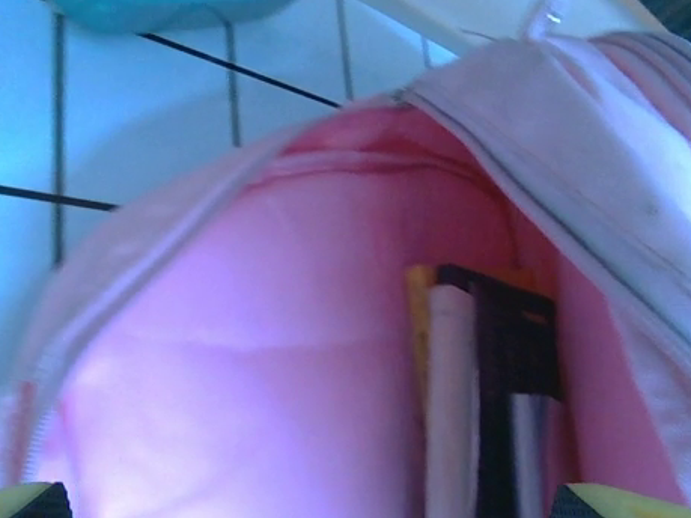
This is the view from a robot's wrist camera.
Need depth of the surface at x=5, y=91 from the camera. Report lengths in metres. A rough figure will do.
About 0.25m

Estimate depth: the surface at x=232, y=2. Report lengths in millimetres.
About 326mm

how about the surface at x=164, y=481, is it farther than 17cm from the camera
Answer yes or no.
Yes

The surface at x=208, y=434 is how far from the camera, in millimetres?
About 263mm

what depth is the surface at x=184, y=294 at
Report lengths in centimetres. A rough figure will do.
About 27cm

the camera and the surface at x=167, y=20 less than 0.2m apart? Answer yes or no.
No

